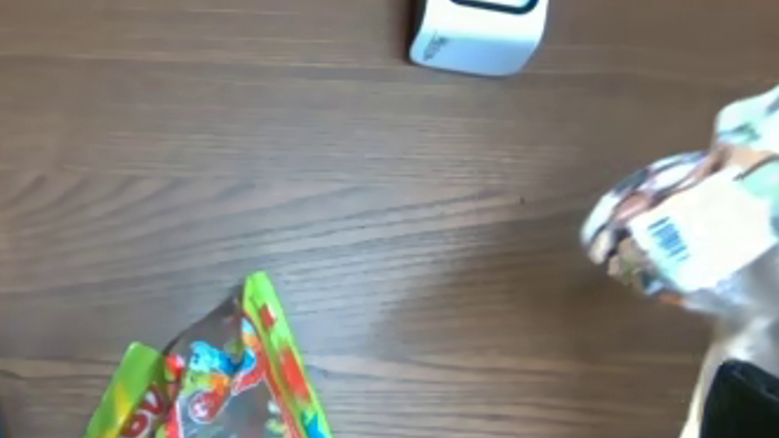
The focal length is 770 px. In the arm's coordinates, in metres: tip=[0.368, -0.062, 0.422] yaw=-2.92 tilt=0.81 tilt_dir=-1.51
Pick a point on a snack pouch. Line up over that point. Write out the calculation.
Snack pouch: at (208, 436)
Where the gripper would land: (182, 403)
Offset right in the picture ≈ 0.016 m
Offset up in the picture ≈ -0.018 m
Picture right, in the arm's axes = (cos(yaw), sin(yaw)) = (cos(-2.92), sin(-2.92)) = (-0.976, -0.220)
Picture up, in the arm's axes = (-sin(yaw), cos(yaw)) = (0.220, -0.976)
Move = offset right × picture right + offset up × picture up = 0.016 × (-0.976, -0.220) + (-0.018) × (0.220, -0.976) = (-0.020, 0.014) m
New position = tip + move = (0.368, -0.062) + (-0.020, 0.014) = (0.348, -0.048) m
Distance to move = √((-0.020)² + 0.014²) = 0.024 m
Lined up already (within 0.02 m)? 0.024 ≥ 0.02, so no
